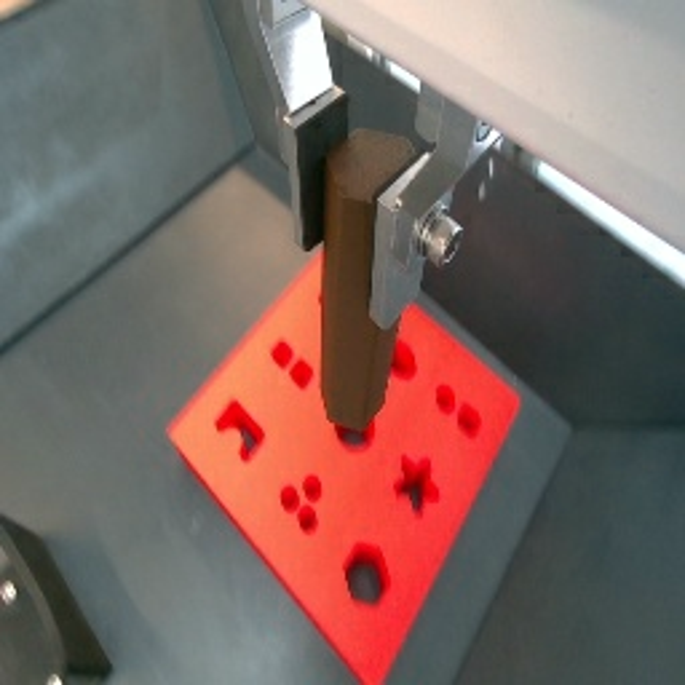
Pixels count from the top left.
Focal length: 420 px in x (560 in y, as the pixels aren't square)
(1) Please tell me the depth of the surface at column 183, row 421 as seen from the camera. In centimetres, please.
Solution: 37.0 cm
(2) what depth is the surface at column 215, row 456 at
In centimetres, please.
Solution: 35.8 cm
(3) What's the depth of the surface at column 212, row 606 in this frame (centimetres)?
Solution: 35.6 cm
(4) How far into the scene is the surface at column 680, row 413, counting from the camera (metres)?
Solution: 0.352 m
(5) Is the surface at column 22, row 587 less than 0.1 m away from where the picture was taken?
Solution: No
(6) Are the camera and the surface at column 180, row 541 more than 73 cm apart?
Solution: No
